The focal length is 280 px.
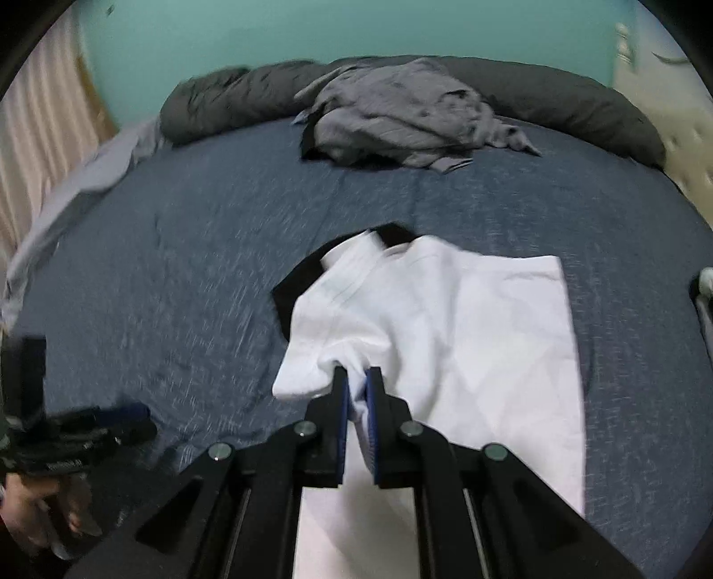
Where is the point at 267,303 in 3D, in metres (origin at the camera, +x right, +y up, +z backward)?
(-0.087, -0.001, -0.262)

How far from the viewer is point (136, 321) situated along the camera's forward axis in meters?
0.272

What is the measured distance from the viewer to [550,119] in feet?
1.465

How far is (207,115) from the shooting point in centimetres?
65.6

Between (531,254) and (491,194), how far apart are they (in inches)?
4.83

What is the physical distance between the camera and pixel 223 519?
47 millimetres

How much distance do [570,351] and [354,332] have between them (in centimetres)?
19.4

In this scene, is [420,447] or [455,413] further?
[455,413]

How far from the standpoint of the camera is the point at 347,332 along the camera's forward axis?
0.167 m

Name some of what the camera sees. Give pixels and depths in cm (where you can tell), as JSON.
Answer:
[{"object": "dark bolster pillow", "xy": [579, 103]}, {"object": "white garment", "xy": [468, 321], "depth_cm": 21.4}, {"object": "crumpled grey garment", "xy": [401, 120], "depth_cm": 36.4}]

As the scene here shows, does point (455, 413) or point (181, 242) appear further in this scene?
point (181, 242)

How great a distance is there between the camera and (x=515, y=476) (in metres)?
0.054

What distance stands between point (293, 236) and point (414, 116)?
0.938 ft

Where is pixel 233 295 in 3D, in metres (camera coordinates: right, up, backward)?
(-0.131, 0.008, -0.274)

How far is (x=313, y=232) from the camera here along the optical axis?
0.317m

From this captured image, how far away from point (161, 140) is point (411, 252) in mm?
1277

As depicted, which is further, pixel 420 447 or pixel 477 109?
pixel 477 109

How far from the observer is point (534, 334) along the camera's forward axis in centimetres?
20.0
